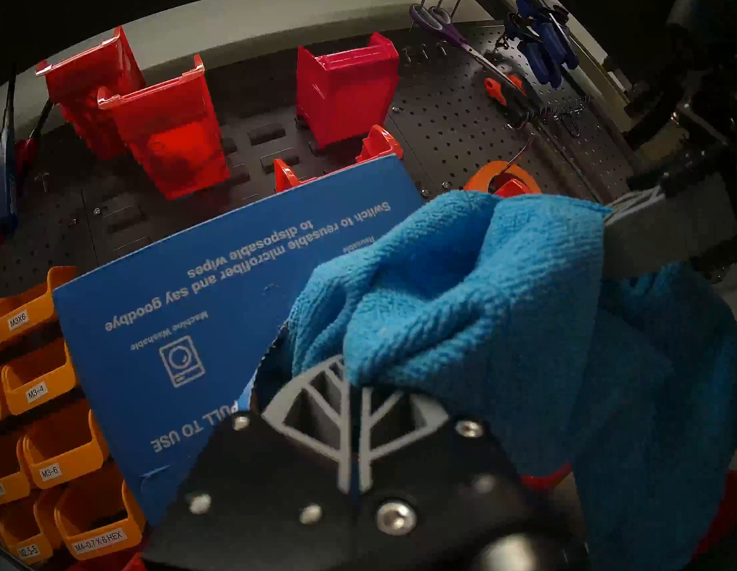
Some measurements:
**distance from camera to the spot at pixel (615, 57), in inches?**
15.9

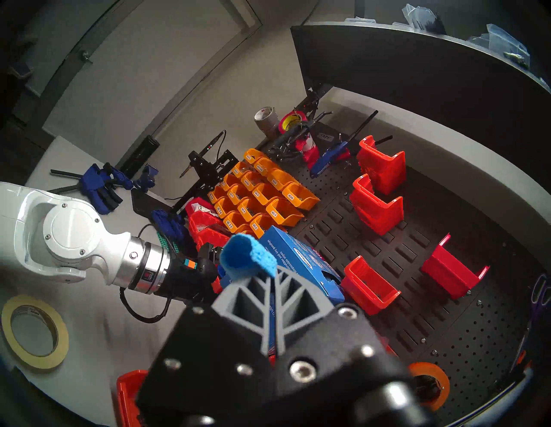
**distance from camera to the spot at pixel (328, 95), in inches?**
42.2

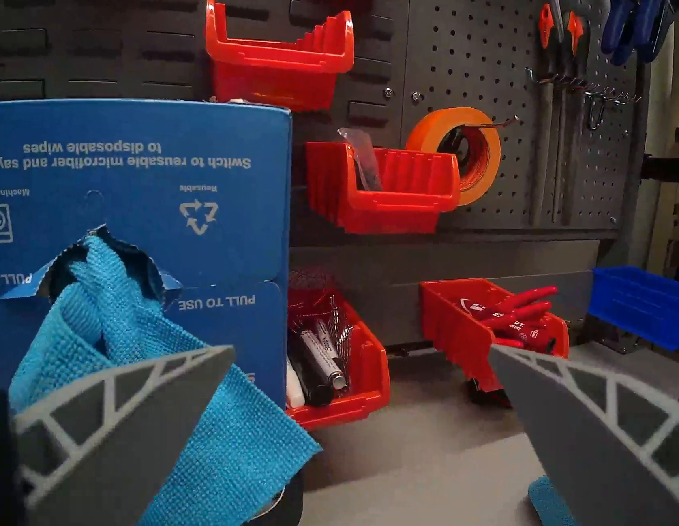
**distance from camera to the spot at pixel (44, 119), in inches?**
6.1

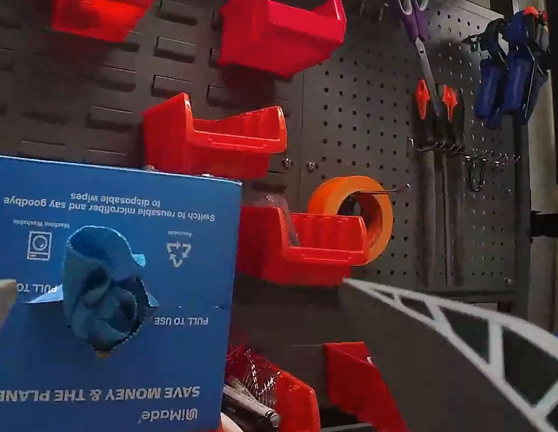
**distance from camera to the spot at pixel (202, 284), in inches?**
13.7

